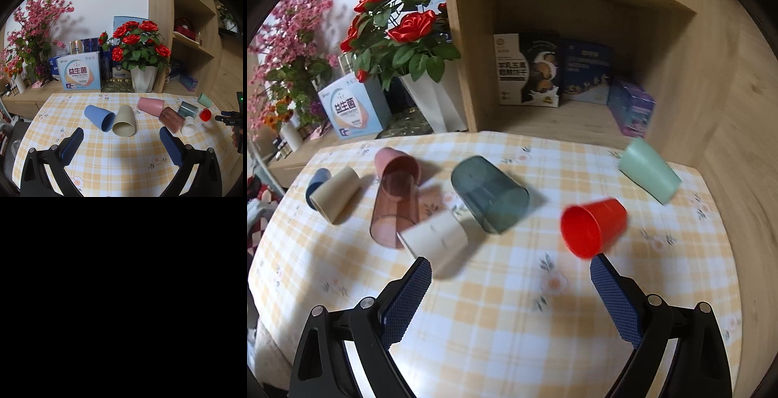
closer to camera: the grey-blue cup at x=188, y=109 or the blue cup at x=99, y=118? Should be the blue cup.
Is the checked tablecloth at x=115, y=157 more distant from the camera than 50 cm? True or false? false
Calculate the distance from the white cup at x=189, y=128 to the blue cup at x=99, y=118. 34.4 cm or so.
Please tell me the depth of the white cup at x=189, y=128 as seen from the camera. 28.8 cm, roughly.
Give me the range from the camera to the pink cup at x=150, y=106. That's 36.7 cm.
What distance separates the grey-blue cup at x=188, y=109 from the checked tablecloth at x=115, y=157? I get 36.6 cm.
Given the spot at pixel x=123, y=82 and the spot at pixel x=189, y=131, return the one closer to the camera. The spot at pixel x=189, y=131, by the look of it.
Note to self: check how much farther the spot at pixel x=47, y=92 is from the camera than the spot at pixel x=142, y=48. I'd say 23.8 cm.
